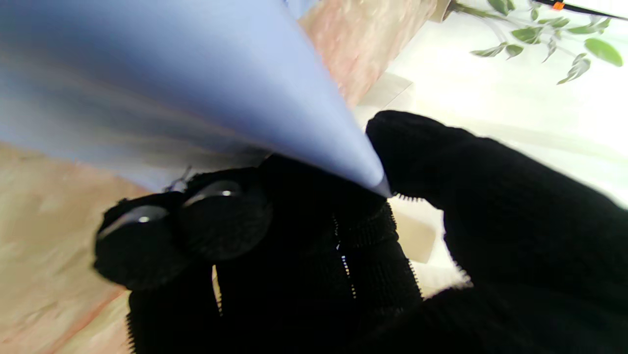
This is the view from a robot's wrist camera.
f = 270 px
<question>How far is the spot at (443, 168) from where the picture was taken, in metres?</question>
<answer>The depth is 0.068 metres.</answer>
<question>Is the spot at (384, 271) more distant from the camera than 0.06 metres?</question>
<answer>yes</answer>
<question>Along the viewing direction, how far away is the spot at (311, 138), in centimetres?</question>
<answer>About 6.8 centimetres from the camera.</answer>
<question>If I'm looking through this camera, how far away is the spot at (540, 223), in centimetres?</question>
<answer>I'd estimate 5.1 centimetres.</answer>
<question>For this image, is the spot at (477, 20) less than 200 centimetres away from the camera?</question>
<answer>yes</answer>
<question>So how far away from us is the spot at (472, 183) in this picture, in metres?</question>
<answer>0.062 metres, roughly.</answer>
